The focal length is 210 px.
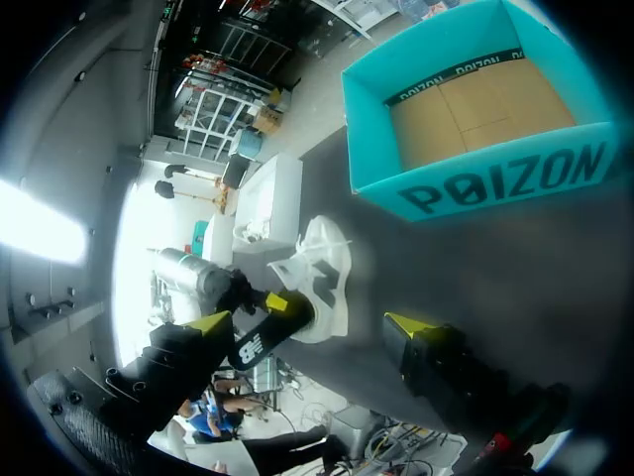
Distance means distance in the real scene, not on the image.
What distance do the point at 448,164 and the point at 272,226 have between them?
0.491 metres

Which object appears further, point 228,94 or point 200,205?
point 200,205

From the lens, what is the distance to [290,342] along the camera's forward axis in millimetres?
588

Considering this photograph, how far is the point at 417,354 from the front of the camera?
6.6cm

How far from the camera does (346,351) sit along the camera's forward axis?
1.351 ft

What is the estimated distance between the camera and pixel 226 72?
2.285 meters

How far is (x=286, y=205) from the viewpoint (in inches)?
24.64

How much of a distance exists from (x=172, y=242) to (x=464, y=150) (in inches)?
184.64

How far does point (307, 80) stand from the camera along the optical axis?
2559 mm

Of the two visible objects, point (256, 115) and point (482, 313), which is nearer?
point (482, 313)

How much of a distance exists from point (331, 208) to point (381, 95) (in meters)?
0.310

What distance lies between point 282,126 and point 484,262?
10.779ft

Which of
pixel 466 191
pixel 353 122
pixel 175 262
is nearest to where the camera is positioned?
pixel 466 191

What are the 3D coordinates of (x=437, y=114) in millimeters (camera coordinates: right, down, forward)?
(245, -241, 296)

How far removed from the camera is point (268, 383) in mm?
1798

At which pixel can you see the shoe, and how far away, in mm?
[322, 263], 443 mm

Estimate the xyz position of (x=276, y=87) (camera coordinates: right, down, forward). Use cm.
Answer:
(-56.7, -255.9, 283.4)

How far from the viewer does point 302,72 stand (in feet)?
9.151
